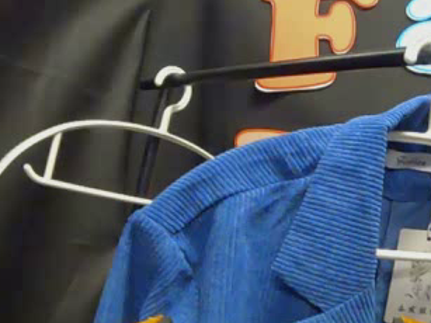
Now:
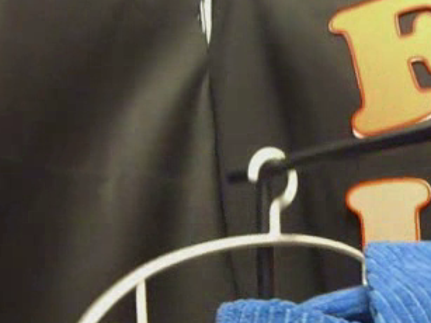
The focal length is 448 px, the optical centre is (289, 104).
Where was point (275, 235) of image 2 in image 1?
[160, 130]
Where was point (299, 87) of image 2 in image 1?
[222, 38]
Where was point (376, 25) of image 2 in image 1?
[300, 2]
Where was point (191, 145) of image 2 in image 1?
[119, 67]
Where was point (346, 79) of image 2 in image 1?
[261, 40]
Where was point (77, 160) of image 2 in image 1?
[21, 57]
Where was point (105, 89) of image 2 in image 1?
[59, 4]
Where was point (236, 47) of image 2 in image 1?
out of view
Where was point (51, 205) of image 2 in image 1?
out of view
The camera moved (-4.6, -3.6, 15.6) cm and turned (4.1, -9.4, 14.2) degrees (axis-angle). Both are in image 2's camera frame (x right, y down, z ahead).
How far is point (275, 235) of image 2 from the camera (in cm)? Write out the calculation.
In image 1: (160, 130)
Lens distortion: too large to triangulate
Depth by eye ~ 38.5 cm
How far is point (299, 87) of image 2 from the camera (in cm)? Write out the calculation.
In image 1: (222, 38)
Lens distortion: too large to triangulate
Depth by eye ~ 94.0 cm
